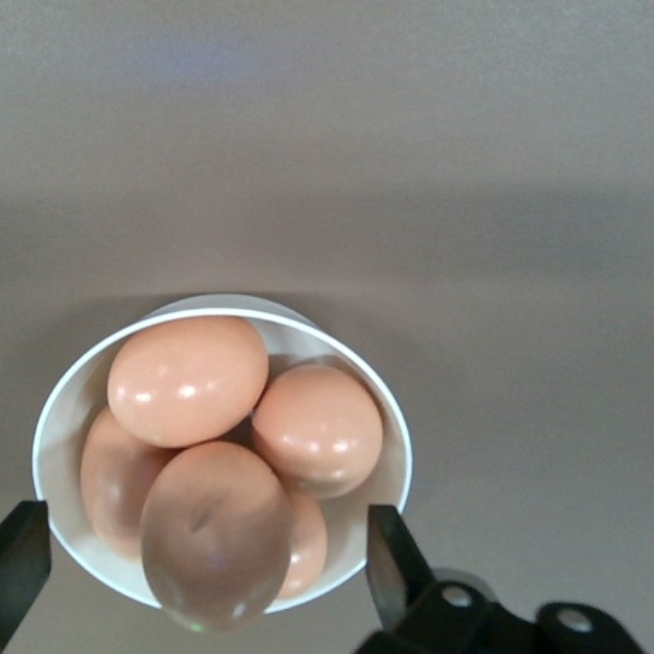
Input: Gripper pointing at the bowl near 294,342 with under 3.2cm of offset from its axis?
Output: No
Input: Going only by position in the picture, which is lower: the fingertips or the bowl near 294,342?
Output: The fingertips
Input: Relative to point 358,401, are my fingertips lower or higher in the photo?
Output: Lower
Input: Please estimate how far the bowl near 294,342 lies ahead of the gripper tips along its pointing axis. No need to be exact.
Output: 3cm
